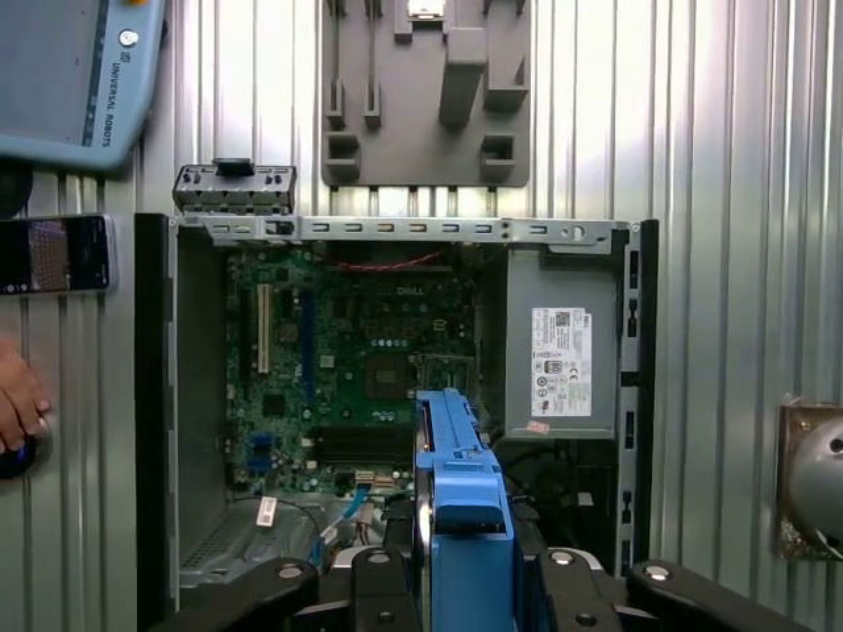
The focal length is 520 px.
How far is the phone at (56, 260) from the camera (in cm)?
52.0
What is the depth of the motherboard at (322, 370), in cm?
51.0
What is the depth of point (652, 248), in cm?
35.6
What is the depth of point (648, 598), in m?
0.102
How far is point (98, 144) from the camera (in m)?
0.488
